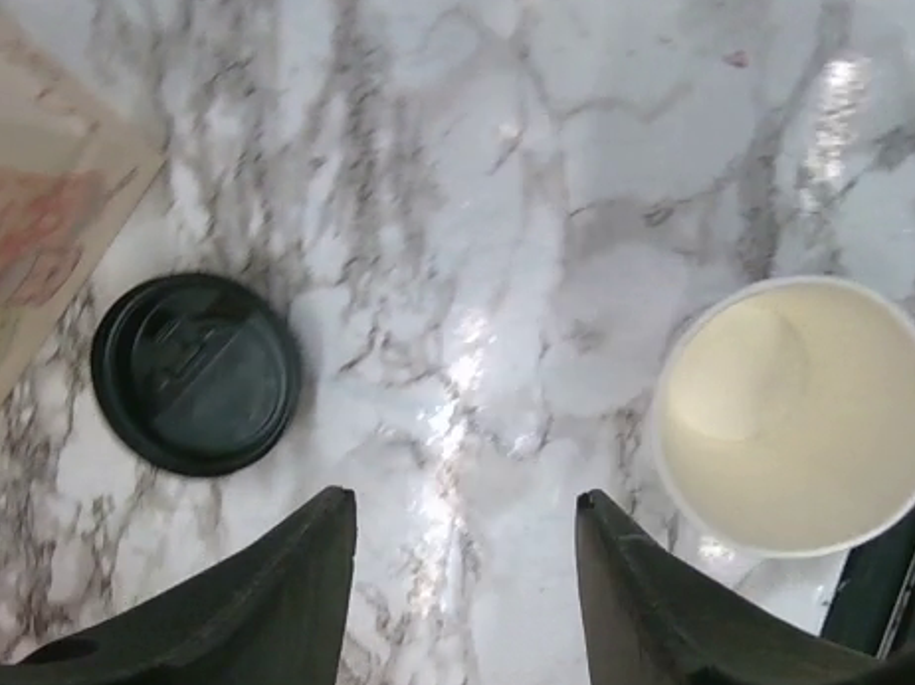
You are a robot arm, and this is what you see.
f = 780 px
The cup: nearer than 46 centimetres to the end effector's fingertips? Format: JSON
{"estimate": true}
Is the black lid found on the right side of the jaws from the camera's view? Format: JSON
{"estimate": false}
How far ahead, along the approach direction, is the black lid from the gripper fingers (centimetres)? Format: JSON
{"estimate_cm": 16.1}
